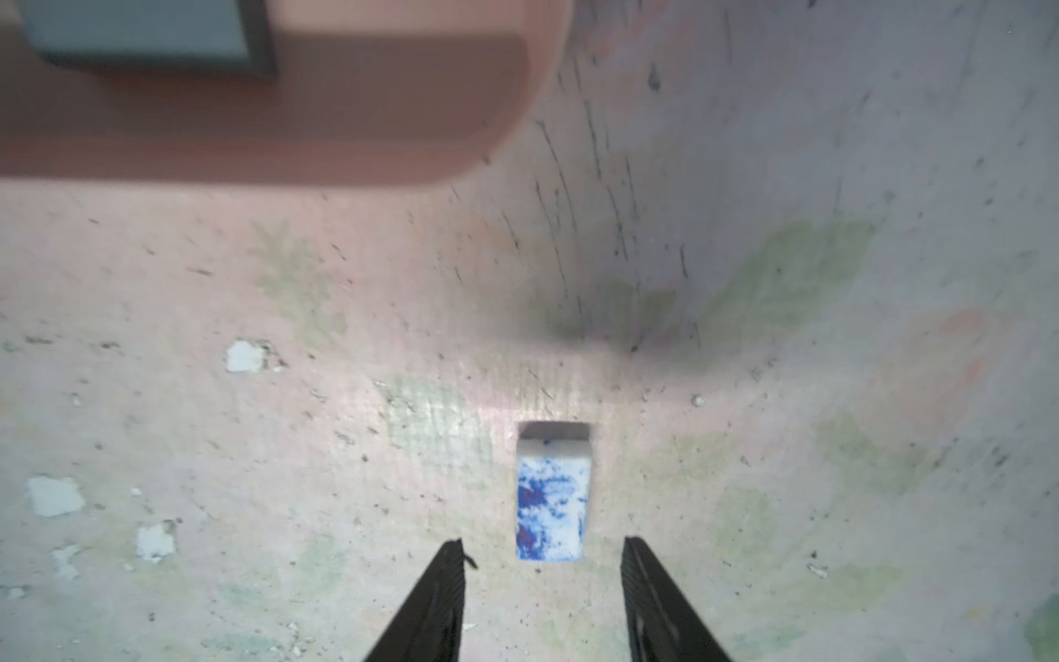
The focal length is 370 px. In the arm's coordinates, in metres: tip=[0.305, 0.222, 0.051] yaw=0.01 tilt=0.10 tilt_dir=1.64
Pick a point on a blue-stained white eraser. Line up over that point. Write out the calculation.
Blue-stained white eraser: pixel (553, 460)
Spot straight below the gripper: (535, 469)
Offset right in the image ≈ 0.006 m
Offset up in the image ≈ 0.003 m
Image right, in the arm's axes = (cos(yaw), sin(yaw)) = (cos(0.01), sin(0.01)) = (1.000, 0.010)
Image up, in the arm's axes = (-sin(yaw), cos(yaw)) = (-0.010, 1.000)
Move = offset right · image right + offset up · image up = 0.006 · (1.000, 0.010) + 0.003 · (-0.010, 1.000) = (0.006, 0.003) m
New position = tip + move = (0.305, 0.222) + (0.006, 0.003) = (0.311, 0.225) m
Distance to move = √(0.006² + 0.003²) = 0.007 m
Lined up before the move (within 0.02 m)? 0.007 < 0.02, so yes
